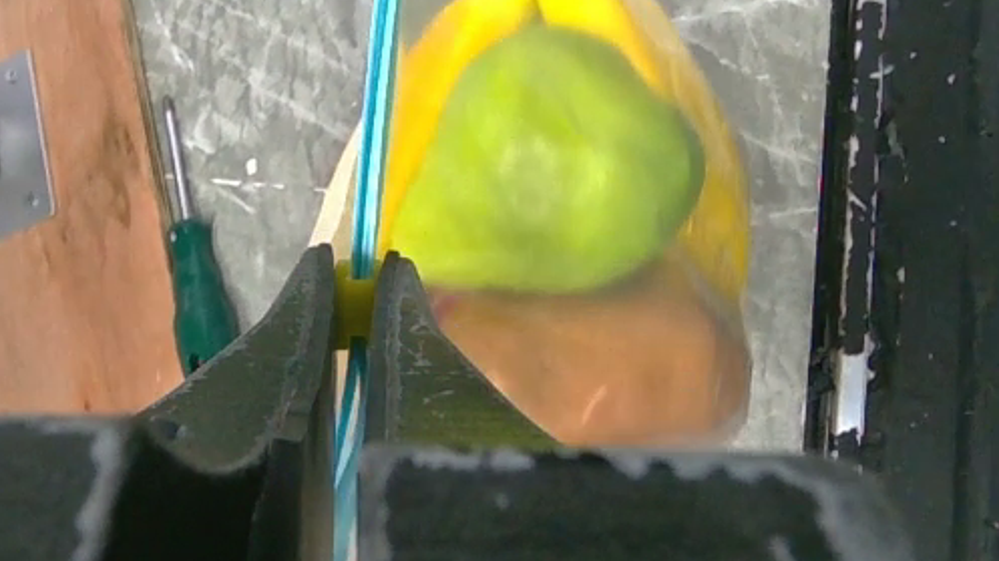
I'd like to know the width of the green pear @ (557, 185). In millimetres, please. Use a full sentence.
The green pear @ (557, 185) is roughly 65 mm across.
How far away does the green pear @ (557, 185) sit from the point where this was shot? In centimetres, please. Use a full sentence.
The green pear @ (557, 185) appears at a camera distance of 21.0 cm.
